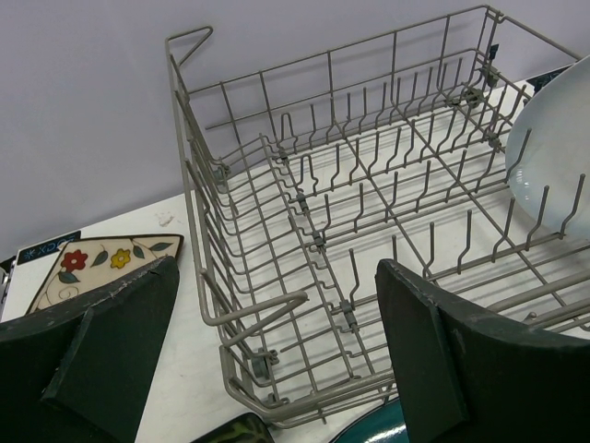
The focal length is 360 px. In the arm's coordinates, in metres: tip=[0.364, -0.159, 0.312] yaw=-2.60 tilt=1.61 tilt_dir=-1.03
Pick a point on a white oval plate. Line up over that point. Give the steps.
White oval plate: at (553, 149)
Spot straight below the gripper: (321, 417)
Error right in the image: about 0.299 m
Error up in the image: about 0.274 m
Image right, in the arm's axes = (cos(yaw), sin(yaw)) = (cos(-2.60), sin(-2.60)) = (-0.857, -0.516)
Image up, in the arm's axes = (-sin(yaw), cos(yaw)) = (0.516, -0.857)
Move = error right * image right + error up * image up = 0.299 * (-0.857, -0.516) + 0.274 * (0.516, -0.857) = (-0.115, -0.389) m
Goal = tip + move = (0.364, -0.159) + (-0.115, -0.389) = (0.249, -0.548) m
Distance to move = sqrt((-0.115)^2 + (-0.389)^2) = 0.406 m
Lined up to begin with (within 0.02 m)? 0.406 >= 0.02, so no
